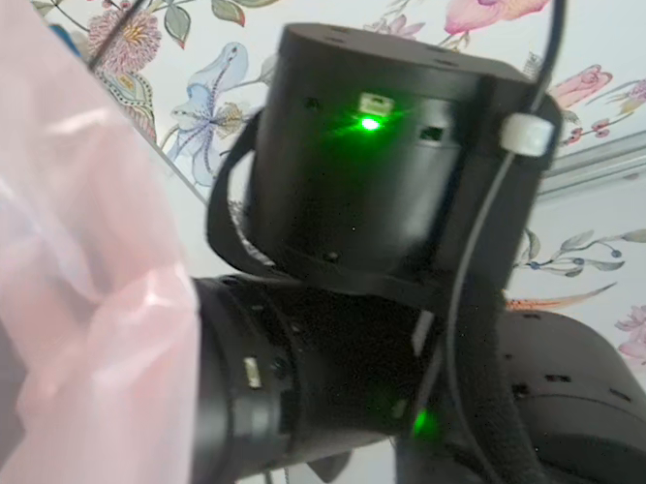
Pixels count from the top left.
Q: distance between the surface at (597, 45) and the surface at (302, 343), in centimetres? It's about 76 centimetres.
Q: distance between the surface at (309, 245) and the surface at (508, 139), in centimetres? It's about 5 centimetres.
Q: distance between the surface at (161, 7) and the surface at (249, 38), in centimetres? It's about 11 centimetres.
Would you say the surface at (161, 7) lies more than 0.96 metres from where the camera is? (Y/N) N
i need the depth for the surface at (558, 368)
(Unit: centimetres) About 21 centimetres.
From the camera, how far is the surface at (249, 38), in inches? Its depth is about 29 inches.
